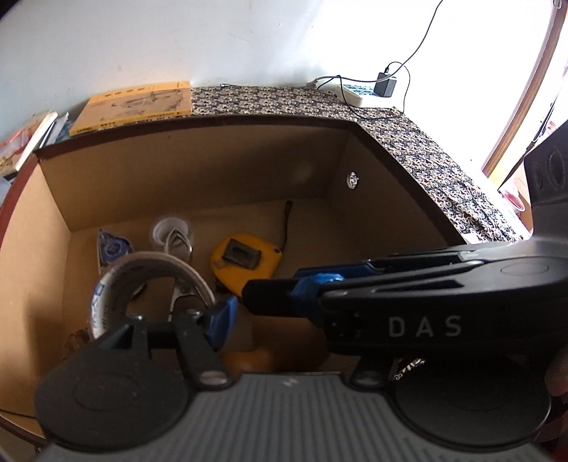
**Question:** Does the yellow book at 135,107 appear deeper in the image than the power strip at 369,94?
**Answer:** nope

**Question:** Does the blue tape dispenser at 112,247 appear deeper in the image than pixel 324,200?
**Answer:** nope

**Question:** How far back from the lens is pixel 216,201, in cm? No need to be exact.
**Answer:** 27 centimeters

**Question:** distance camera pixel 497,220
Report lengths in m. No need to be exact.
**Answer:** 0.41 meters

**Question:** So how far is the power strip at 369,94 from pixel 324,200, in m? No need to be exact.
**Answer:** 0.45 meters

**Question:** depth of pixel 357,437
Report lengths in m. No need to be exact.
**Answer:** 0.04 meters

